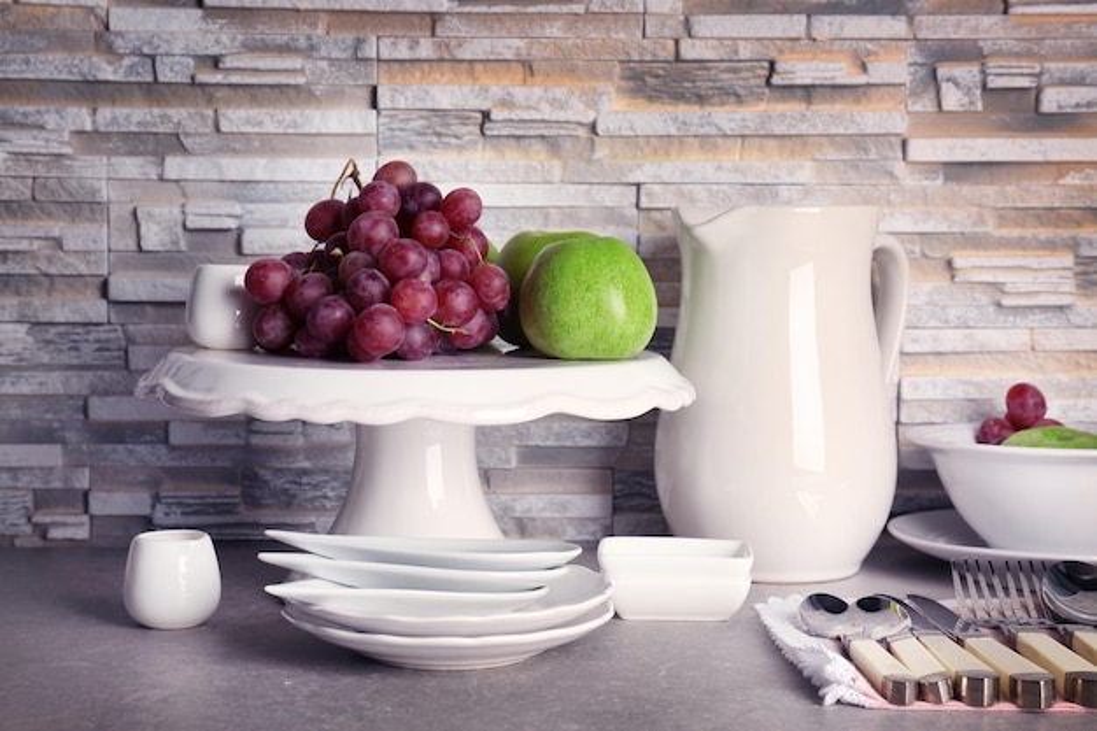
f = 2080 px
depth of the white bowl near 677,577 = 112.0 cm
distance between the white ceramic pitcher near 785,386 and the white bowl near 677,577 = 14.7 cm
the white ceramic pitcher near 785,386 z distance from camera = 120.1 cm
